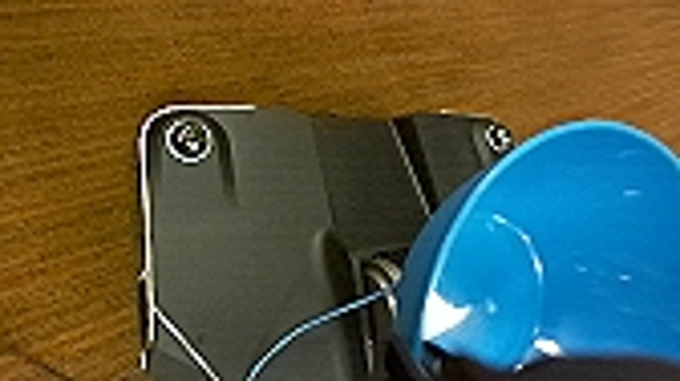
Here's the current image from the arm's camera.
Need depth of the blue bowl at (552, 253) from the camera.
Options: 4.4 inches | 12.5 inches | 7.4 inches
7.4 inches
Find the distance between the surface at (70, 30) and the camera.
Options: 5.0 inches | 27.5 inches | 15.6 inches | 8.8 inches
27.5 inches
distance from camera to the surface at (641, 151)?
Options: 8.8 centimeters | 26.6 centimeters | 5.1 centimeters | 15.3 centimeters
15.3 centimeters
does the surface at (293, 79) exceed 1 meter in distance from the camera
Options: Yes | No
No
